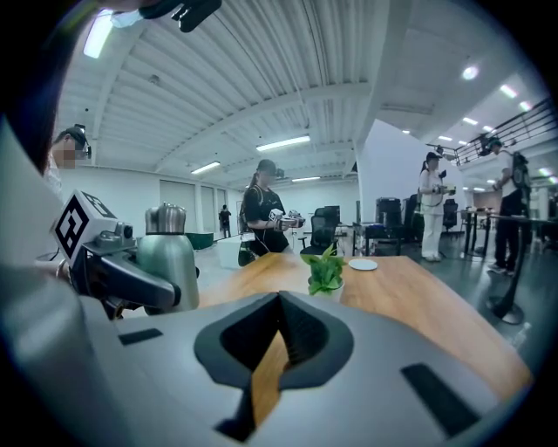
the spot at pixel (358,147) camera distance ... 100 in.
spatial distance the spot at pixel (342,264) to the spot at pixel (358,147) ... 133 in.
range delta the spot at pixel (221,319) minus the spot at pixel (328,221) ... -92 in.
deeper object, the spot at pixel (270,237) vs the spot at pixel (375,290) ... The spot at pixel (270,237).
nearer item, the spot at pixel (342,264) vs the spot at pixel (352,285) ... The spot at pixel (342,264).
